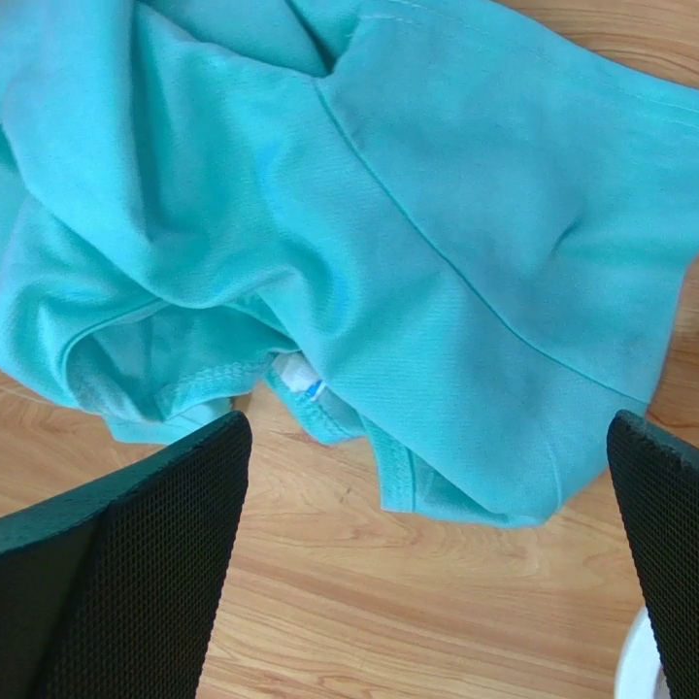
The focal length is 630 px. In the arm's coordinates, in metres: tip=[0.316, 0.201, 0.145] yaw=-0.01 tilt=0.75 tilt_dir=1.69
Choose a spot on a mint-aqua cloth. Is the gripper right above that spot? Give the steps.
Mint-aqua cloth: pixel (353, 200)
Spot straight below the gripper: (467, 356)
Error right in the picture ~ -0.044 m
Error up in the picture ~ 0.061 m
Picture right, in the arm's axes = (cos(yaw), sin(yaw)) = (cos(-0.01), sin(-0.01)) = (1.000, -0.010)
Picture up, in the arm's axes = (-sin(yaw), cos(yaw)) = (0.010, 1.000)
Move = error right * picture right + error up * picture up = -0.044 * (1.000, -0.010) + 0.061 * (0.010, 1.000) = (-0.043, 0.061) m
Goal = tip + move = (0.316, 0.201) + (-0.043, 0.061) = (0.273, 0.262) m
Length of the move = sqrt((-0.043)**2 + 0.061**2) = 0.075 m
Lined up (within 0.02 m)? 0.075 >= 0.02, so no
